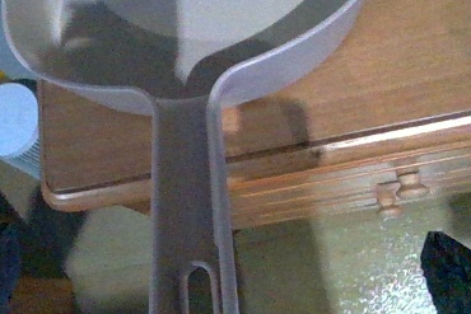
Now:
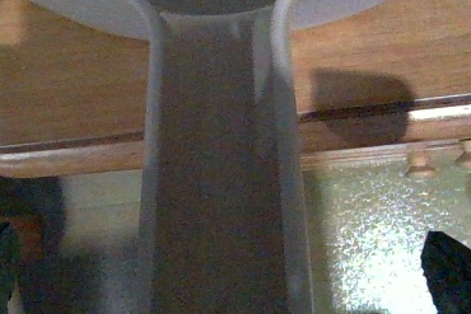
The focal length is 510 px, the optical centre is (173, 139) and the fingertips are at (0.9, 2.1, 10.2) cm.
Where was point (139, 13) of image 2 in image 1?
[145, 100]
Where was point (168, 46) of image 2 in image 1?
[157, 121]
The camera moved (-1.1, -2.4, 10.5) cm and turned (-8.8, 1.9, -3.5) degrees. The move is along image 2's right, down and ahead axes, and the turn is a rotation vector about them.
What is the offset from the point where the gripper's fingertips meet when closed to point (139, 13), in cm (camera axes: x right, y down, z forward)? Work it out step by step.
Same point in image 1: (145, 100)
Lens distortion: small
Corrected for the turn = (145, 100) rotated by (8.8, -1.9, 3.5) degrees = (132, 17)
Disparity in x = 132 - 139 = -7 px, too small to triangulate
Depth ≈ 13.2 cm
Right of the camera = (x - centre x) × depth / focal length = (139 - 173) × 13.2 / 510 = -0.9 cm
Down from the camera = (y - centre y) × depth / focal length = (13 - 139) × 13.2 / 510 = -3.3 cm
Offset = (right, down, depth) - fingertips = (-0.9, -3.3, 13.2) - (0.9, 2.1, 10.2) = (-1.8, -5.4, 3.0) cm
Between the fingers? no
